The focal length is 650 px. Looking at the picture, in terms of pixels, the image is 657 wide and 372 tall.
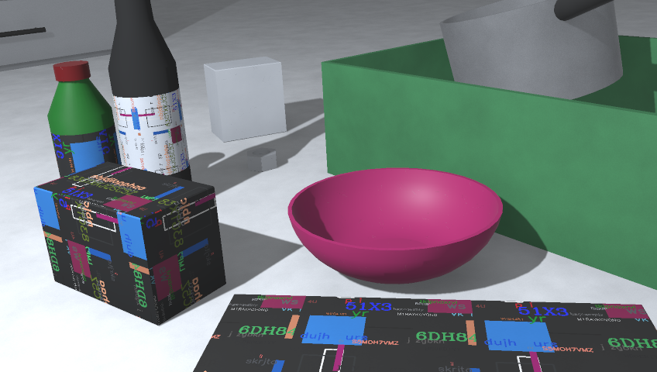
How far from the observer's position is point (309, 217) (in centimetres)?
51.6

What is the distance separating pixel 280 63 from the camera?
0.829 metres

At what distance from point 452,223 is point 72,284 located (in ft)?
0.976

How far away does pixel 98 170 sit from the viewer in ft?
1.636

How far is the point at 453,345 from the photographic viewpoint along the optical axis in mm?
279

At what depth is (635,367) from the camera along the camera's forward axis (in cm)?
25.9

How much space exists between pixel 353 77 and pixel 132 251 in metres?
0.295

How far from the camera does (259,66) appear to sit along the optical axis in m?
0.818

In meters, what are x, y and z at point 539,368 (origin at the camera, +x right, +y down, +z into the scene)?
(0.086, 0.074, 0.261)

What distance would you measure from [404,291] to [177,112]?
27.5 centimetres

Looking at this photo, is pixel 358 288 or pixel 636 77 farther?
pixel 636 77

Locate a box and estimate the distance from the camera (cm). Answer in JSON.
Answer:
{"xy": [133, 239], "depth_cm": 41.5}

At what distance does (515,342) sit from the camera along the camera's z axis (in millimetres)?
279

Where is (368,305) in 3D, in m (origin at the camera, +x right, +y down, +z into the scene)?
(0.019, 0.058, 0.313)

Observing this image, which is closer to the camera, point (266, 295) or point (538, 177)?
point (266, 295)

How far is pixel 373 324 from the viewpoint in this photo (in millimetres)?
298

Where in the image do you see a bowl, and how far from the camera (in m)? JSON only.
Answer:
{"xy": [395, 222], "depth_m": 0.545}

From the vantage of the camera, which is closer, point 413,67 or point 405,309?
point 405,309
